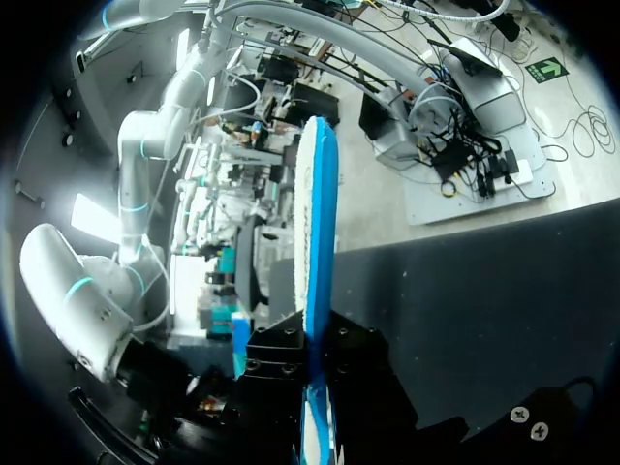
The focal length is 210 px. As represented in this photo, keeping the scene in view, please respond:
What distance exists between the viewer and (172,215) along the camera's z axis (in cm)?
469.7

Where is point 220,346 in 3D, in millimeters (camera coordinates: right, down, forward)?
(-925, 993, 1570)

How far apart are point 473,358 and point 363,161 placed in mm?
1605

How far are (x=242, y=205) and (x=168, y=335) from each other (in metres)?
4.568

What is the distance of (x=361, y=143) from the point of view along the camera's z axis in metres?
1.580

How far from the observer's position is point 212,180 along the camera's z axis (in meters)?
1.677

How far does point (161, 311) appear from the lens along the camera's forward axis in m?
4.374

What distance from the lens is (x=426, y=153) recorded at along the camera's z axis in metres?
0.821

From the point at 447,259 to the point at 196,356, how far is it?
2078 millimetres

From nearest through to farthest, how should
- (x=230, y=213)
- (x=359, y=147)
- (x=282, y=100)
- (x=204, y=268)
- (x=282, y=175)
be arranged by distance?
(x=359, y=147)
(x=282, y=100)
(x=282, y=175)
(x=230, y=213)
(x=204, y=268)

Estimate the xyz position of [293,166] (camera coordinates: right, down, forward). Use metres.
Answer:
(-0.261, -0.737, 1.936)

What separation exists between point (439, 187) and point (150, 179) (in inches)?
222.14

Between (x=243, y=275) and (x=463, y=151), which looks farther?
(x=243, y=275)

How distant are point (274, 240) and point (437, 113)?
138.1 cm

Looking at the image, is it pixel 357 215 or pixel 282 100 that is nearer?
pixel 357 215

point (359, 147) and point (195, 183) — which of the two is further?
point (359, 147)

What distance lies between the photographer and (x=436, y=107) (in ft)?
2.136

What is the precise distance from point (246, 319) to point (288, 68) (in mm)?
3969

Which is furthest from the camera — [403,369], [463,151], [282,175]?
[282,175]

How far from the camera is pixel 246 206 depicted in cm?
442.0

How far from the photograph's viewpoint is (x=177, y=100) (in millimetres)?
338

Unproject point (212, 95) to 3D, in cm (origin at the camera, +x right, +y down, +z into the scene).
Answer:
(-337.9, -459.3, 461.6)

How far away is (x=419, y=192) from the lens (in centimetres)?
95.0
